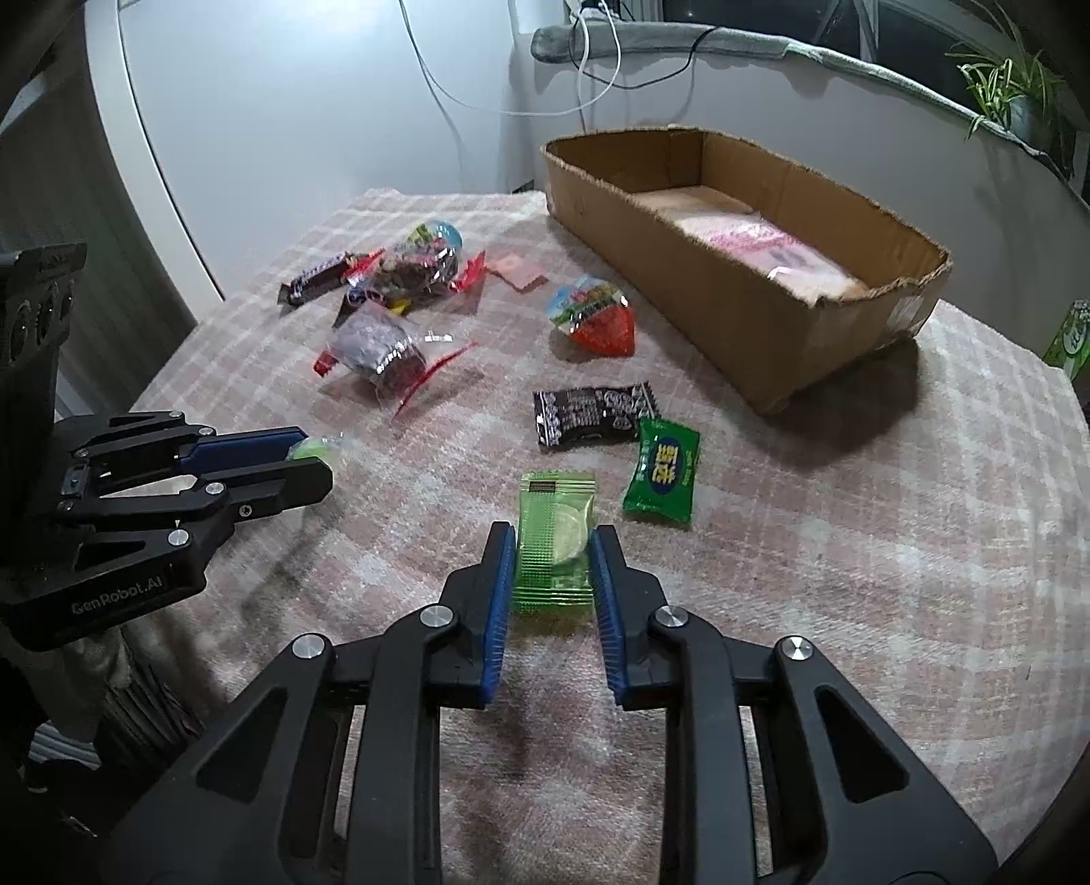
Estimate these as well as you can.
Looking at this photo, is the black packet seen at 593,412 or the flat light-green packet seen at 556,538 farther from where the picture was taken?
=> The black packet is more distant.
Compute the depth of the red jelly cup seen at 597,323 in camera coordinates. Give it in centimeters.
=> The camera is 19.5 cm from the red jelly cup seen at 597,323.
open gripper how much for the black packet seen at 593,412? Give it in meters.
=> Around 0.023 m, I'd say.
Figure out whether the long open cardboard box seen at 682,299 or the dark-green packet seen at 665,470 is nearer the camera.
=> The closer one is the dark-green packet.
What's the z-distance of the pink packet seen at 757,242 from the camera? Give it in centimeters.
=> 18.1 cm from the camera.
